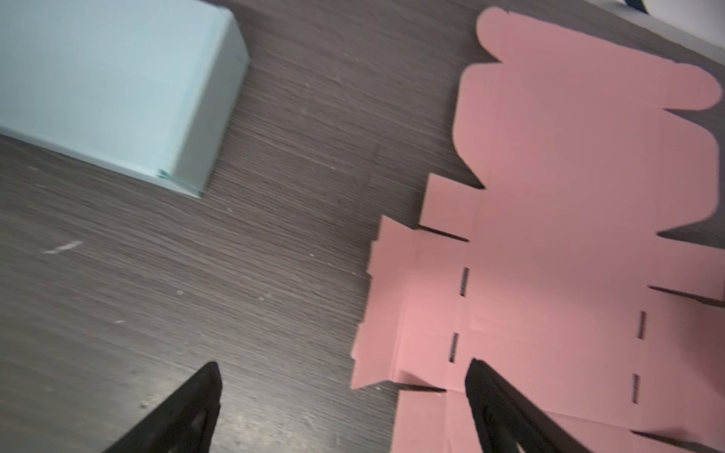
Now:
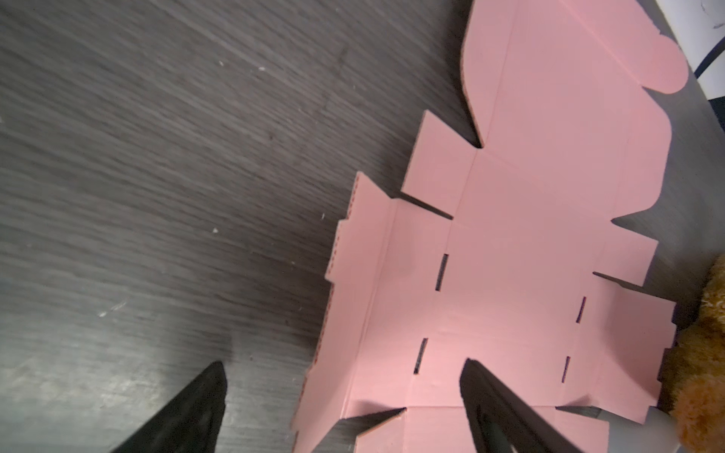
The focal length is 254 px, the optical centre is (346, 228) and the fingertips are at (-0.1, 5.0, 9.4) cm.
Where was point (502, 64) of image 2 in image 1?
[492, 130]
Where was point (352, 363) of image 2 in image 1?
[393, 340]
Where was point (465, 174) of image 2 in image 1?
[474, 208]
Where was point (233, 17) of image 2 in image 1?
[318, 147]
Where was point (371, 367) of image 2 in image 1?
[410, 347]
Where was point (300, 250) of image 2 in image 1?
[357, 265]
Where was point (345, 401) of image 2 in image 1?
[392, 368]
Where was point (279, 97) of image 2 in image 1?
[342, 180]
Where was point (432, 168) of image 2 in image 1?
[442, 207]
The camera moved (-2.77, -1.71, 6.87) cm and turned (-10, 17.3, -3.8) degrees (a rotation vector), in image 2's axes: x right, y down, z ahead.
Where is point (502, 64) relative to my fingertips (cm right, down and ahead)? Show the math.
In image 1: (492, 130)
Lens distortion: small
Corrected for the turn = (492, 130) rotated by (10, -17.3, 3.8) degrees = (417, 98)
Disparity in x = 417 - 502 = -85 px
Pixels from centre = 417 - 346 = 71 px
Depth = (focal length * move right - pixels from centre * move ahead) / disparity = (254 * (-2.77) - 71 * 6.87) / (-85) = (-703.58 - 487.77) / (-85) = -1191.35 / (-85) = 14.0 cm
Right of the camera ≈ 8.7 cm
Down from the camera ≈ -8.5 cm
From the fingertips = (right, down, depth) - fingertips = (8.7, -8.5, 14.0) - (-0.1, 5.0, 9.4) = (8.8, -13.5, 4.6) cm
Is that point where the fingertips would close? no
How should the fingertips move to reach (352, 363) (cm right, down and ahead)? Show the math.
In image 1: (393, 340)
Lens distortion: small
Corrected for the turn = (393, 340) rotated by (10, -17.3, 3.8) degrees = (309, 290)
Disparity in y = 290 - 363 = -73 px
Pixels from centre = 290 - 228 = 62 px
Depth = (focal length * move down - pixels from centre * move ahead) / disparity = (254 * (-1.71) - 62 * 6.87) / (-73) = (-434.34 - 425.94) / (-73) = -860.28 / (-73) = 11.8 cm
Right of the camera ≈ 0.3 cm
Down from the camera ≈ 5.9 cm
From the fingertips = (right, down, depth) - fingertips = (0.3, 5.9, 11.8) - (-0.1, 5.0, 9.4) = (0.4, 0.9, 2.4) cm
Is that point where the fingertips would close? no
